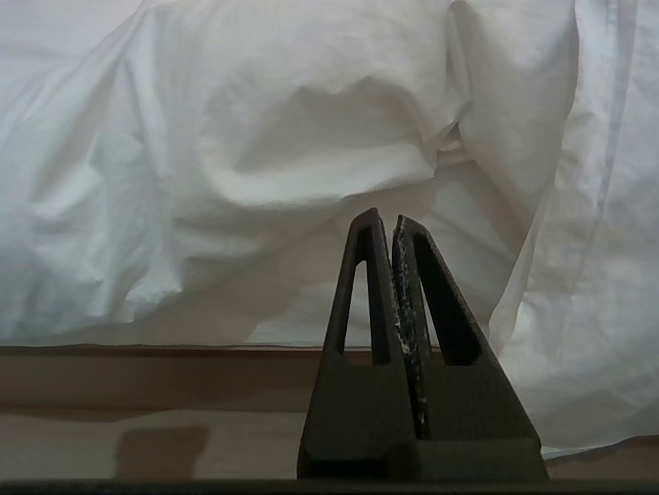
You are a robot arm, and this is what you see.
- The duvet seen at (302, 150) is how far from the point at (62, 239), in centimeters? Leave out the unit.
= 21.4
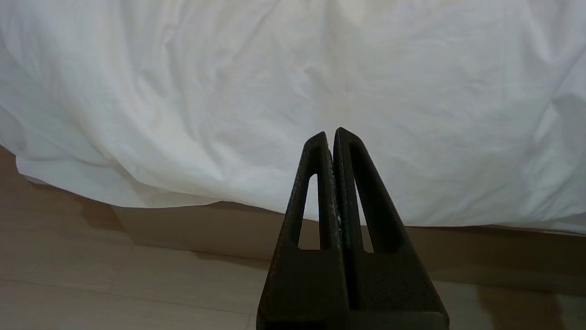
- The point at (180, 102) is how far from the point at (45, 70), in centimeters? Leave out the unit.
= 15.3
